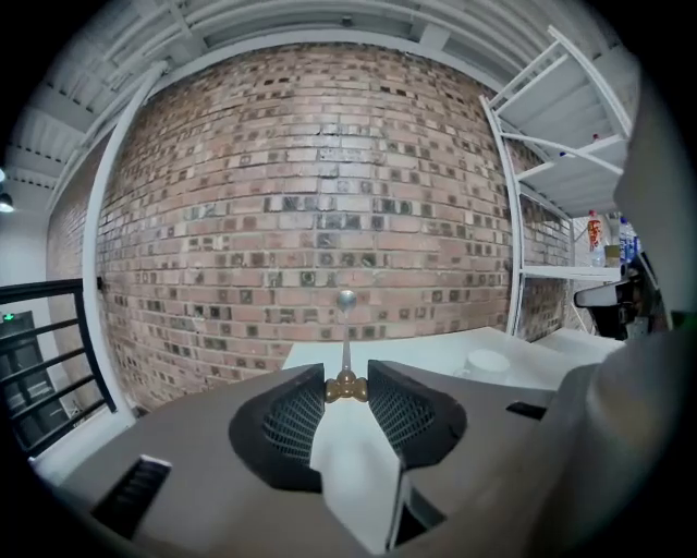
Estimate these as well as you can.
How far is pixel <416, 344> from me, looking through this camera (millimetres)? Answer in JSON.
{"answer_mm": 505}
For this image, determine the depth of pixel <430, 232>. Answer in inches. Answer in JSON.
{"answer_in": 21.4}
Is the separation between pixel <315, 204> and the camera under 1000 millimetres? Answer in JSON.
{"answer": true}
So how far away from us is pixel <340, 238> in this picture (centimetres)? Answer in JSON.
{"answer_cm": 51.8}
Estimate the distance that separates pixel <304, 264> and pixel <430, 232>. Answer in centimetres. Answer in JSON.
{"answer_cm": 45.2}
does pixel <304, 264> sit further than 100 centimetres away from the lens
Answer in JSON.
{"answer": false}
